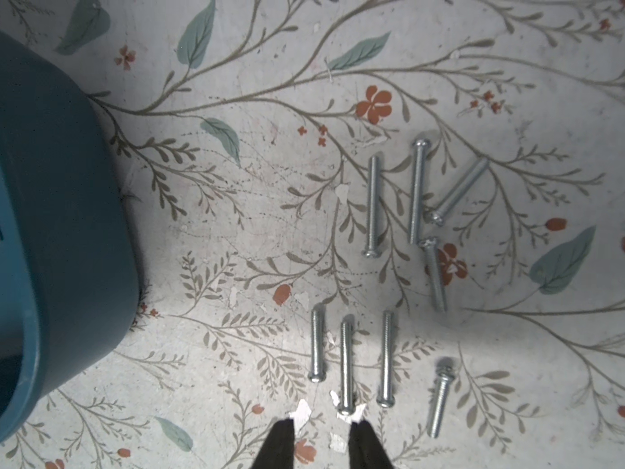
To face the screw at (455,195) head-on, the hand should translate 5.6 cm to the right and 5.4 cm up.
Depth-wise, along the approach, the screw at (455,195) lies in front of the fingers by 7.0 cm.
